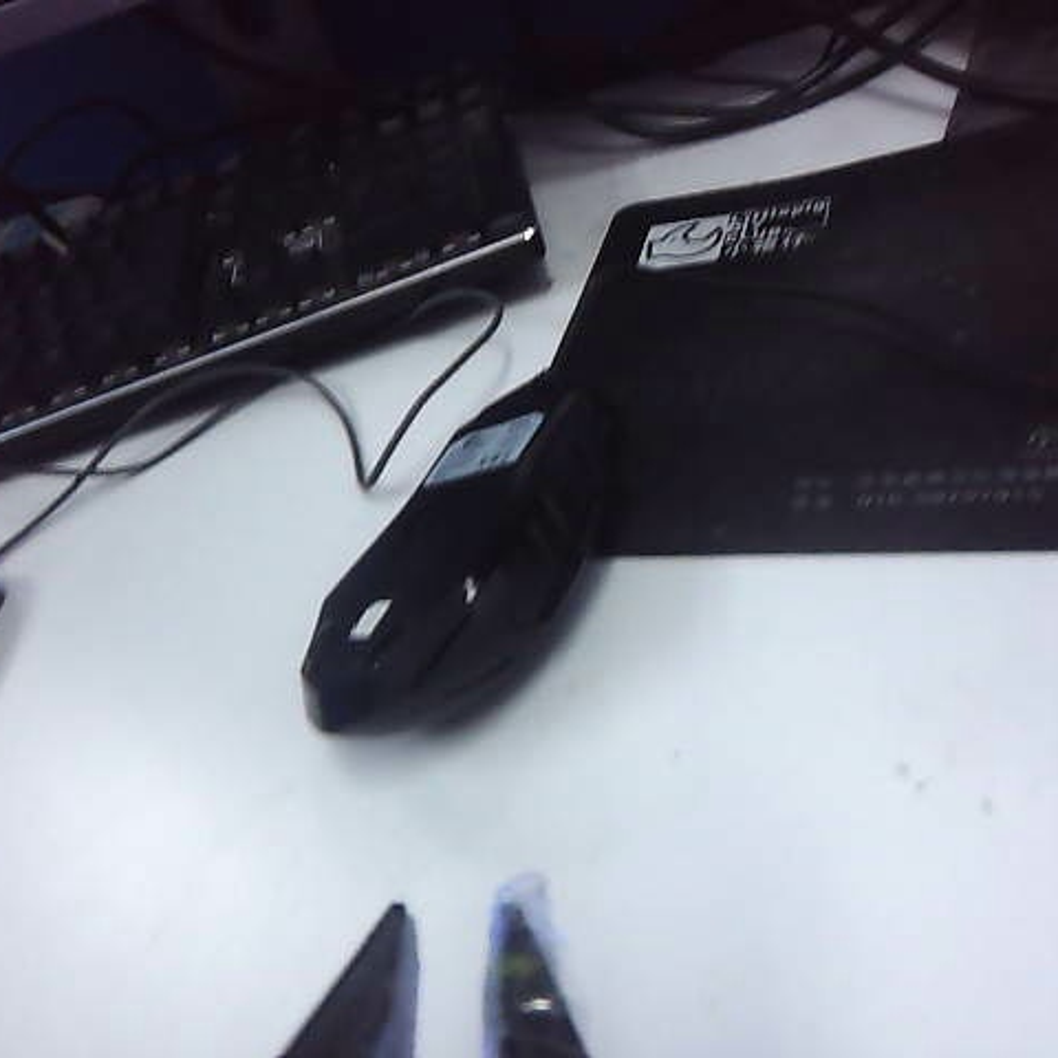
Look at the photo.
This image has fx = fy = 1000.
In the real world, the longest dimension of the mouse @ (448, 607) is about 4.2 in.
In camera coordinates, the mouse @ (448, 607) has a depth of 9.1 in.
